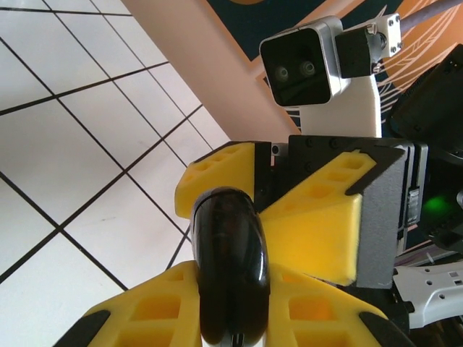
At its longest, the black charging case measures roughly 4 cm.
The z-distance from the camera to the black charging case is 7 cm.
